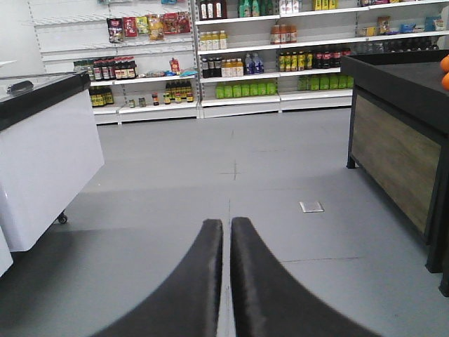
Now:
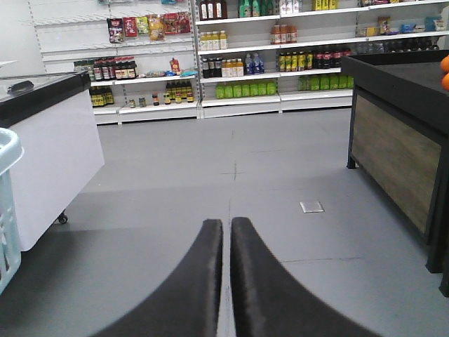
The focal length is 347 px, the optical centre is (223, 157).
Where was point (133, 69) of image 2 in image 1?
[133, 69]
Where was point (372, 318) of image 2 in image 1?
[372, 318]
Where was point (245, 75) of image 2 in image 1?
[245, 75]
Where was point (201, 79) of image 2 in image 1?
[201, 79]
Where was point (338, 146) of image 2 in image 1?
[338, 146]
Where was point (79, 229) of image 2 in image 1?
[79, 229]
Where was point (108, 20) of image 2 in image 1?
[108, 20]
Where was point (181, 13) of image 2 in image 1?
[181, 13]
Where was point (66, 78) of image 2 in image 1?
[65, 78]
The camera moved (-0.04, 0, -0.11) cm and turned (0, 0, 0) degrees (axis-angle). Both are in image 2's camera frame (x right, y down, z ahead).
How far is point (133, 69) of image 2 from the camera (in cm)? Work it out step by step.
Same point in image 1: (133, 69)
Lens distortion: small
With the camera's turn undone = (133, 69) rotated by (0, 0, 0) degrees = (133, 69)
Disparity in x = 133 - 133 = 0 px, too small to triangulate
Depth: about 390.9 cm
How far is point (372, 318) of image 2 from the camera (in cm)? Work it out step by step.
Same point in image 1: (372, 318)
Lens distortion: small
With the camera's turn undone = (372, 318) rotated by (0, 0, 0) degrees = (372, 318)
Disparity in x = 372 - 372 = 0 px, too small to triangulate
Depth: about 123.5 cm
